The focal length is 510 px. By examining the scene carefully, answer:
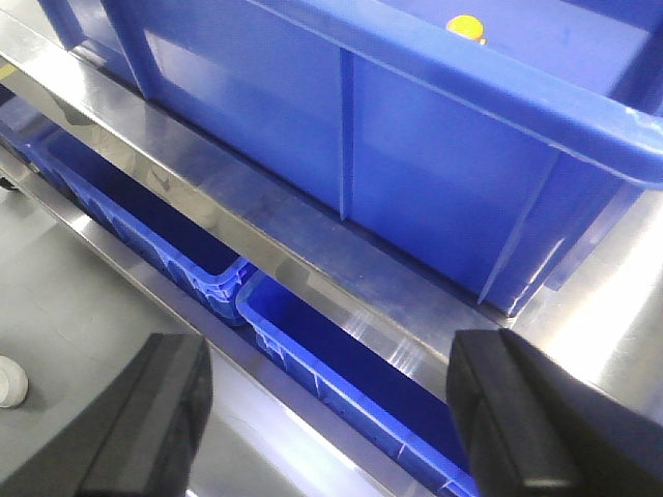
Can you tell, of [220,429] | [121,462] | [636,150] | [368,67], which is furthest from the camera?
[220,429]

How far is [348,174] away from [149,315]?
1159 millimetres

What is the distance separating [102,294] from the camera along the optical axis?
4.498ft

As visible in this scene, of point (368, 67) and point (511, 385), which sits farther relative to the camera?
point (368, 67)

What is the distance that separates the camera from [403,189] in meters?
0.283

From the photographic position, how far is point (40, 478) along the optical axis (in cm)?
7.1

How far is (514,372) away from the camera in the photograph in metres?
0.099

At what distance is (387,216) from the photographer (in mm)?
310

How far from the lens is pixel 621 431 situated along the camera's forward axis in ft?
0.244

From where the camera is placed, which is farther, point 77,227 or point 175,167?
point 77,227

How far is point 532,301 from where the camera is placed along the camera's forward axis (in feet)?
1.010

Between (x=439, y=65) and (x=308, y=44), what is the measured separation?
0.271ft

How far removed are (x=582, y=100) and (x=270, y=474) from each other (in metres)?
1.031

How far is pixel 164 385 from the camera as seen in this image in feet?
0.309

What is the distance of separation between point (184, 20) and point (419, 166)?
0.174 m

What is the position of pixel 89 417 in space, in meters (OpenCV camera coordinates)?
(-0.040, 0.030, 0.084)

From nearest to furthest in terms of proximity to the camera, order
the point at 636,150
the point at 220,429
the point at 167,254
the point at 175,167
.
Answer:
the point at 636,150 < the point at 175,167 < the point at 167,254 < the point at 220,429

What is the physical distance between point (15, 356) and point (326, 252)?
4.273ft

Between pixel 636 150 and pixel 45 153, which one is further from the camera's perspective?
pixel 45 153

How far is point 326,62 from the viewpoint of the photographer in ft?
0.838

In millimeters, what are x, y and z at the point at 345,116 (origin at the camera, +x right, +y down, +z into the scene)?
(5, -62, 266)

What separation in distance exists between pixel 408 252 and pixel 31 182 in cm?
84.7

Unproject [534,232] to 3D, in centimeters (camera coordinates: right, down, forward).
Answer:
(9.2, -0.1, 23.9)
